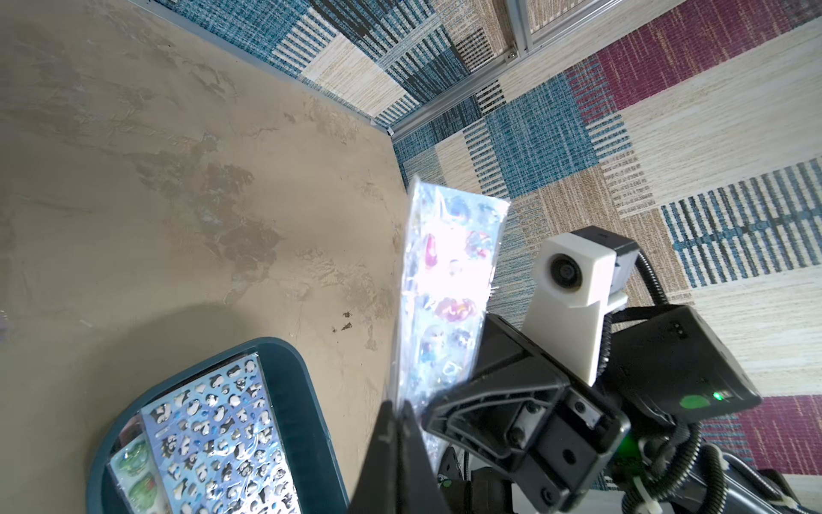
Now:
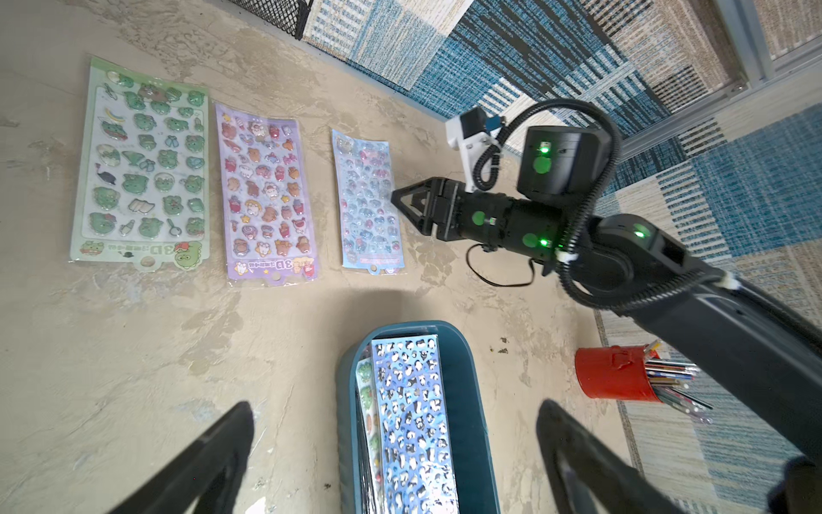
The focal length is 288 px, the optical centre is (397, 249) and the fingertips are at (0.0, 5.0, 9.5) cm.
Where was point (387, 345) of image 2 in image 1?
[175, 399]
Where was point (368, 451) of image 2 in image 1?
out of view
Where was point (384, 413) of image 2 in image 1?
[181, 496]
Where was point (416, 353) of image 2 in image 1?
[229, 386]
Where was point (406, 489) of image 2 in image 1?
out of view
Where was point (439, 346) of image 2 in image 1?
[261, 365]
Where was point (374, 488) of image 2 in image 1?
out of view
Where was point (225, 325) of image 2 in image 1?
out of view
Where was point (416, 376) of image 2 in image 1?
[232, 416]
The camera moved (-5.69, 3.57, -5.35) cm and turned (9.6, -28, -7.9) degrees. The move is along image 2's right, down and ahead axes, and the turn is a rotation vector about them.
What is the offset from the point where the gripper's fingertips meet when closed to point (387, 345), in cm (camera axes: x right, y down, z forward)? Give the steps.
In image 1: (175, 399)
Lens distortion: small
Corrected for the turn = (175, 399) rotated by (-9.6, 28, 7.9) degrees = (321, 404)
Shift in x = 321 - 387 = -66 px
Pixels from centre = 321 - 397 = -76 px
Depth = (focal length * move right - pixels from centre * move ahead) / shift = (288 * (-5.69) - (-76) * (-5.35)) / (-66) = (-1638.72 - 406.6) / (-66) = -2045.32 / (-66) = 31.0 cm
Right of the camera ~ -1.1 cm
Down from the camera ~ 9.7 cm
From the fingertips = (right, down, depth) - fingertips = (-1.1, 9.7, 31.0) - (0.0, 5.0, 9.5) = (-1.1, 4.7, 21.5) cm
If I closed now, would that point be between the fingertips? no
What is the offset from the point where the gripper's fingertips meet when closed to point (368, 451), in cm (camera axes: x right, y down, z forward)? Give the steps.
In image 1: out of view, so can't triangulate
Estimated depth ~ 27.5 cm
Right of the camera ~ -2.8 cm
Down from the camera ~ 18.1 cm
From the fingertips = (right, down, depth) - fingertips = (-2.8, 18.1, 27.5) - (0.0, 5.0, 9.5) = (-2.8, 13.1, 18.0) cm
If I closed now, would that point be between the fingertips? no
